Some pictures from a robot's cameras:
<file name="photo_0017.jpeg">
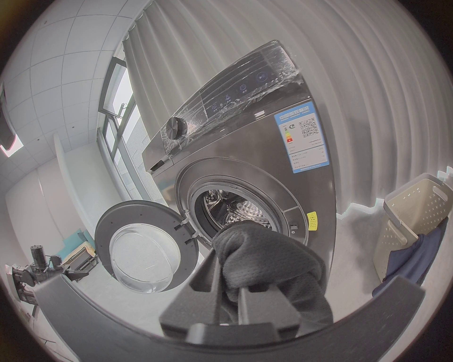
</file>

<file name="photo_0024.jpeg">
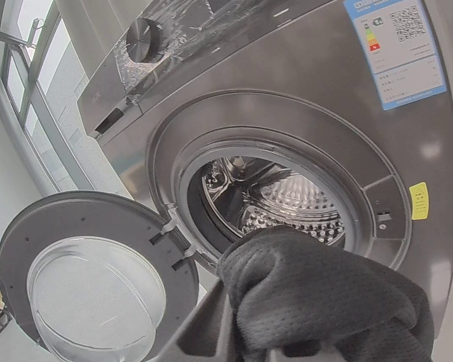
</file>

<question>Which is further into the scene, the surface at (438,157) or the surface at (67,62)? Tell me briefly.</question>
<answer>It's the surface at (67,62).</answer>
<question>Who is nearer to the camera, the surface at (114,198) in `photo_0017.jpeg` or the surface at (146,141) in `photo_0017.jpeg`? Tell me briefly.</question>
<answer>The surface at (146,141) in `photo_0017.jpeg` is nearer the lens.</answer>
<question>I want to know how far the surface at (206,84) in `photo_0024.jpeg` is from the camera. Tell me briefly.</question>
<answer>Depth: 24.5 cm.</answer>
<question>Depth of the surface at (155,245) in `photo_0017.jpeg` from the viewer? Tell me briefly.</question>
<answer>About 37.2 cm from the camera.</answer>
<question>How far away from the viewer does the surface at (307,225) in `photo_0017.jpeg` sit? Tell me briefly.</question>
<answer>23.4 cm from the camera.</answer>
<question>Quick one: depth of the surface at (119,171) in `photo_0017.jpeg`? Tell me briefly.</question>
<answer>I'd say 264.7 cm.</answer>
